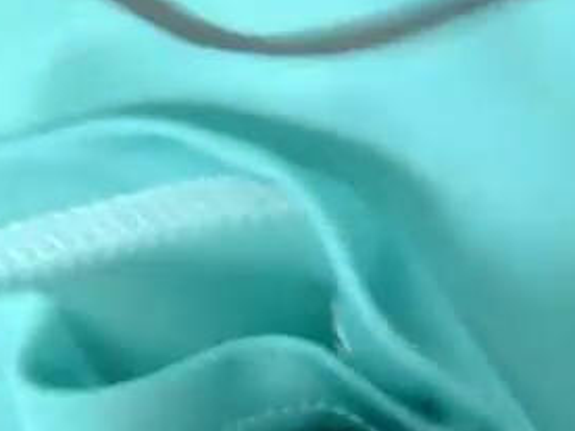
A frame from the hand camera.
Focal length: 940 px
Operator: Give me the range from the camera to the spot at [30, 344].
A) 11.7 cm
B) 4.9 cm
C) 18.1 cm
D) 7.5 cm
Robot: A)
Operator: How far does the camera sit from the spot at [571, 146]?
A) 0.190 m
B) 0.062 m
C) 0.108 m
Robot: C)
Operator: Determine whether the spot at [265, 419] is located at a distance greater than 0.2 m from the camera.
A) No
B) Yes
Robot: A)
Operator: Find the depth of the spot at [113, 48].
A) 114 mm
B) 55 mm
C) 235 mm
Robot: A)
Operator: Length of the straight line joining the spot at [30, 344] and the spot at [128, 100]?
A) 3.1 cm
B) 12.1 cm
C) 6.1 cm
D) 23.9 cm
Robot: A)
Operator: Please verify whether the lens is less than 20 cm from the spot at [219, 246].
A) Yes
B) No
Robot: A)
